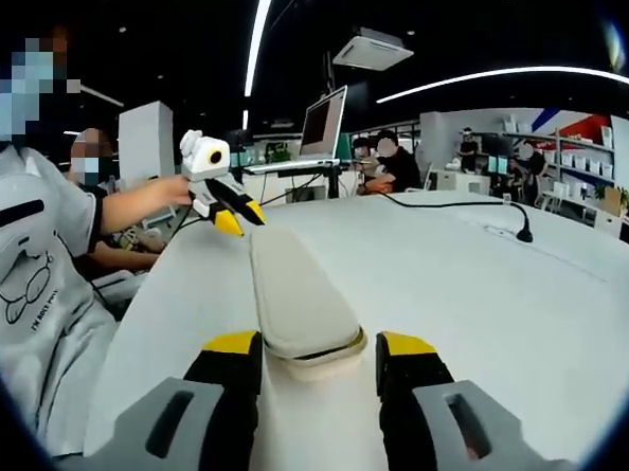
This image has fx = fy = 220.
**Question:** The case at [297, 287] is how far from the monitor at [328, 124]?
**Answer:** 0.646 m

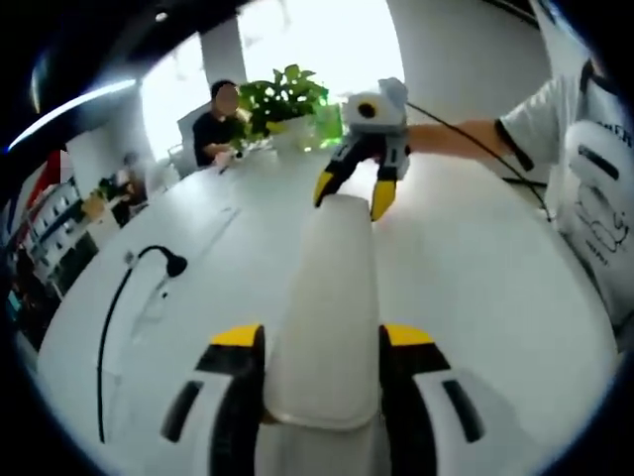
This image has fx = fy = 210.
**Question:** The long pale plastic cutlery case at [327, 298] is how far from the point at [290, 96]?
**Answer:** 0.801 m

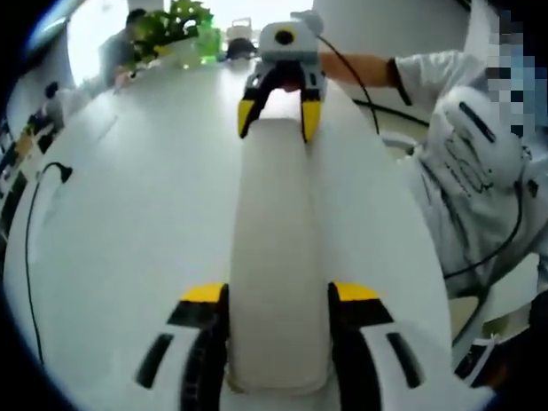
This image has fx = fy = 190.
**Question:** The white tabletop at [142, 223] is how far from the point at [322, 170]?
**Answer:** 0.201 m

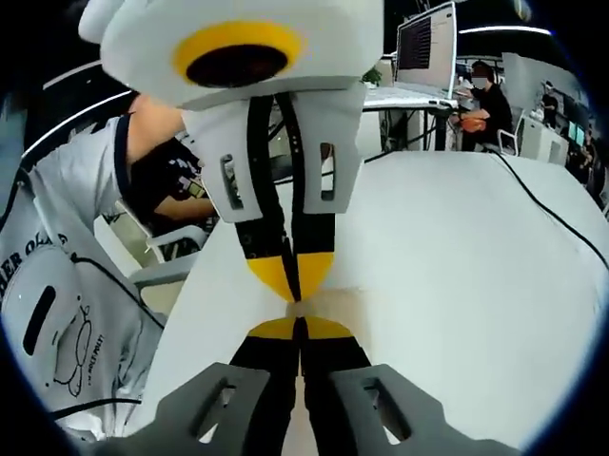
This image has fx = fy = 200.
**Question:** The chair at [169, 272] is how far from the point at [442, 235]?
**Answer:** 0.471 m

